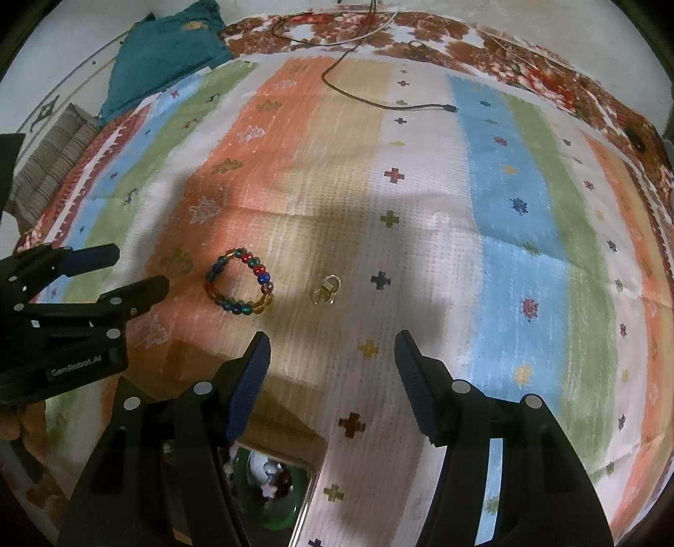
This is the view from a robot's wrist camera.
From the lens, the spot at pixel (473, 146) is about 26 centimetres away.
The spot at pixel (305, 334) is at a depth of 19 centimetres.
Between the spot at pixel (473, 146) and the spot at pixel (313, 328), the distance is 28 centimetres.
In terms of distance to the camera, between the spot at pixel (255, 59) and the spot at pixel (189, 359) the larger belongs to the spot at pixel (255, 59).
In the comparison between the spot at pixel (366, 126) and the spot at pixel (356, 289), the closer to the camera is the spot at pixel (356, 289).
